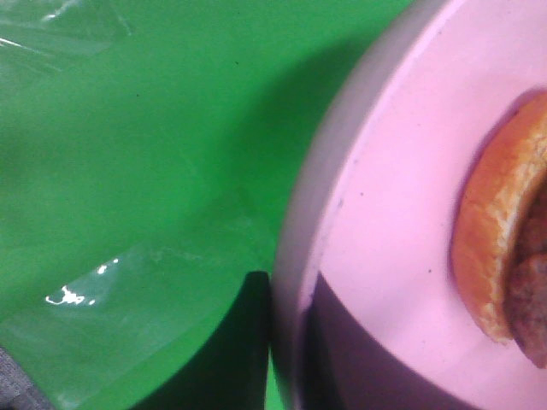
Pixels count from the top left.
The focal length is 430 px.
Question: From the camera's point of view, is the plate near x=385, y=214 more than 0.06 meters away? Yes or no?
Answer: yes

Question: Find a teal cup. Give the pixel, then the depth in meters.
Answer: I don't see a teal cup.

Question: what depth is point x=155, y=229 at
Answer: Close to 0.204 meters.

